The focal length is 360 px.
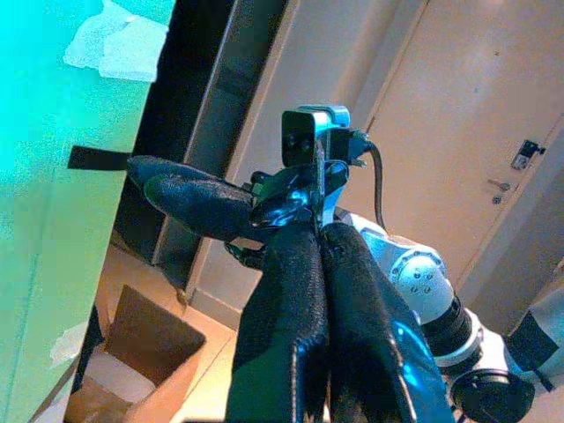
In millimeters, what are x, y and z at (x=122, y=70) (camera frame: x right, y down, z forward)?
(-126, -109, 277)

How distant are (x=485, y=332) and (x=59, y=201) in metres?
0.355

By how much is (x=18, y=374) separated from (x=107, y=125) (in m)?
0.233

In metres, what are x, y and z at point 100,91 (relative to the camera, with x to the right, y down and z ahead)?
(-0.137, -0.089, 0.266)

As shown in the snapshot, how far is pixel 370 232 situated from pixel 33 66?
234mm

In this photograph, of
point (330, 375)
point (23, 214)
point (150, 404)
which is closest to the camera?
point (330, 375)

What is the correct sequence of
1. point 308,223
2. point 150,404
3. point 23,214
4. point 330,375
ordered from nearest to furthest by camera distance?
point 330,375
point 308,223
point 23,214
point 150,404

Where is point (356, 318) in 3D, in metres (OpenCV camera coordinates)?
(0.012, 0.018, 0.060)

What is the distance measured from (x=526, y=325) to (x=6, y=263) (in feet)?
1.286

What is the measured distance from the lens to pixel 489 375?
275 millimetres

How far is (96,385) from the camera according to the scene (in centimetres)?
77.9

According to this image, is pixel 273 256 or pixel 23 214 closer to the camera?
pixel 273 256

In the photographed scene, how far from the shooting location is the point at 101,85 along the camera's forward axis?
10.37 inches

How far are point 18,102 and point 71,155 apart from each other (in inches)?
2.34

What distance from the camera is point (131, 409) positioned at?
2.495ft

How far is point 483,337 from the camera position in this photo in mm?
291

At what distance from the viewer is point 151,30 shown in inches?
11.36

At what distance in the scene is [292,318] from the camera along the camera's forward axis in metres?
0.060

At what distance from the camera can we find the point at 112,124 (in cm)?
29.0

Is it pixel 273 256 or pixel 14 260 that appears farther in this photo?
pixel 14 260

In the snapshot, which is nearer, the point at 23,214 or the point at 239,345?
the point at 239,345

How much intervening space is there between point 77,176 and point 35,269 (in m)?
0.080

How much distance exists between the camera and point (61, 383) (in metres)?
0.391
